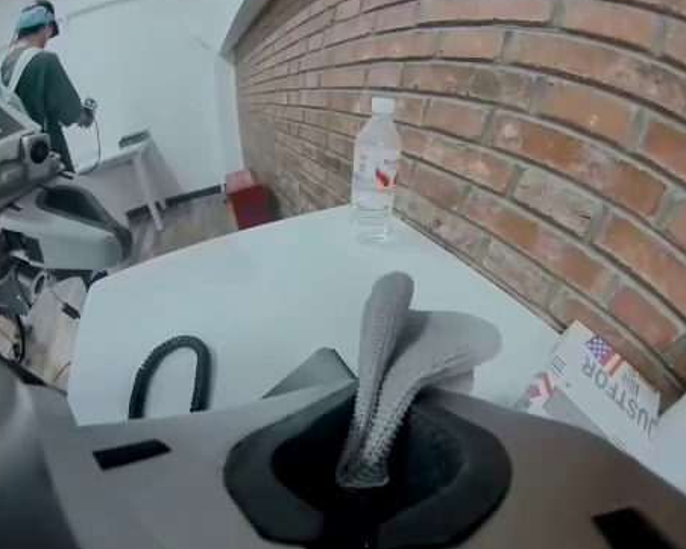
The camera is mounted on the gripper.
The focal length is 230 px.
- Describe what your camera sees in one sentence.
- A white table stands beside a brick wall with a clear plastic bottle, a grey knitted cloth item, a black coiled object and a printed box on it, while a person stands in the background at the left.
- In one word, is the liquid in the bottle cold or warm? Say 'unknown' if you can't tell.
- Unknown
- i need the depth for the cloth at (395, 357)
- 9.8 centimetres.
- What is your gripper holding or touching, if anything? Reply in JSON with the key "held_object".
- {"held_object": "grey knitted fabric item"}
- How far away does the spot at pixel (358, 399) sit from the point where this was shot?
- 9.0 centimetres.
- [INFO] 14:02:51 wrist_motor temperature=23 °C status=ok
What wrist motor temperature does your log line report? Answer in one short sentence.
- The log reports a wrist motor temperature of 23 °C.
